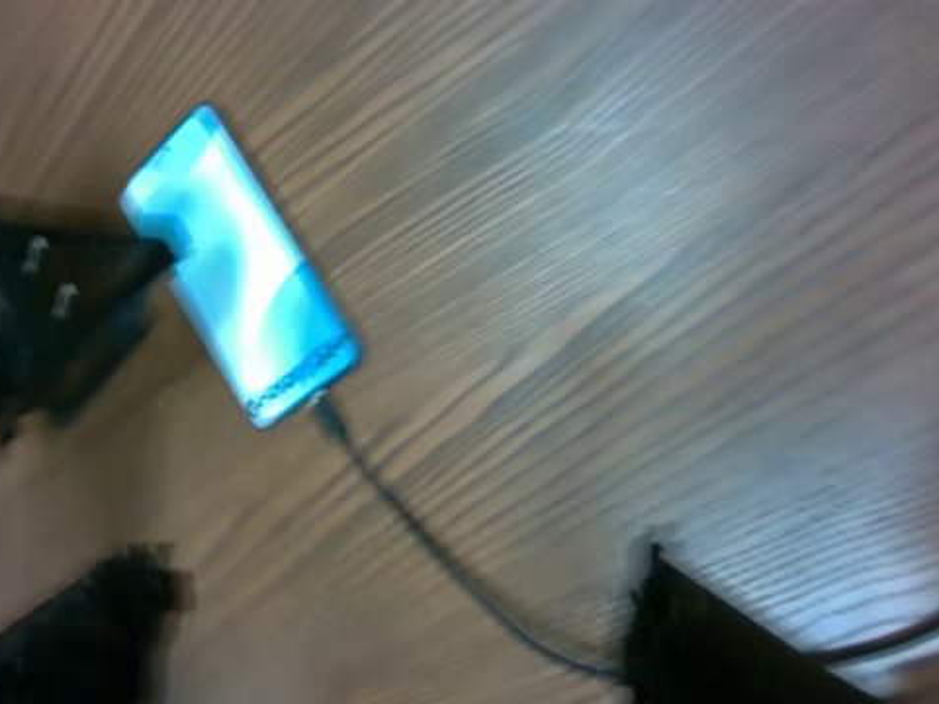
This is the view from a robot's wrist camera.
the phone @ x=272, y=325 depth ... 33 cm.
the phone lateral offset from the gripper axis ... Left 7 cm.
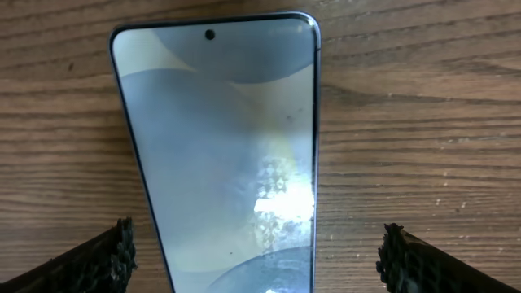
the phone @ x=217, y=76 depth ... 10 cm.
